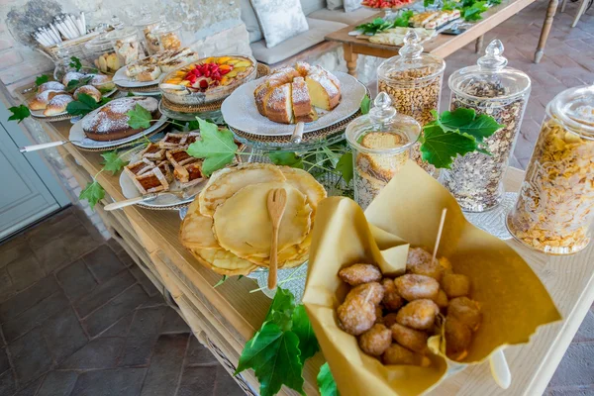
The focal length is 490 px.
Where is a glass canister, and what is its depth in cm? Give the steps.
Pixel: (499, 105)
Opposite edges: (475, 210), (499, 42)
Apparent span = sqrt((499 - 475)**2 + (210 - 42)**2) = 170 px
Real span ~ 29.0 cm
Distance from the camera = focal length * real span / apparent span = 490 * 29.0 / 170 = 83.6 cm
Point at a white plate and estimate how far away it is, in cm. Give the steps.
Pixel: (265, 127)
Opposite edges: (223, 116), (362, 98)
Apparent span = sqrt((362 - 223)**2 + (116 - 98)**2) = 140 px
Real span ~ 31.5 cm
Distance from the camera = focal length * real span / apparent span = 490 * 31.5 / 140 = 110.2 cm
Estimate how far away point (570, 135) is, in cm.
69.2
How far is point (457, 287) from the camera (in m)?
0.634
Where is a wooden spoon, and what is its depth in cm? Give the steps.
Pixel: (275, 219)
Opposite edges: (271, 289), (278, 188)
Apparent span = sqrt((278 - 271)**2 + (289 - 188)**2) = 101 px
Real span ~ 16.6 cm
Distance from the camera = focal length * real span / apparent span = 490 * 16.6 / 101 = 80.5 cm
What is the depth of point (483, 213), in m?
0.909
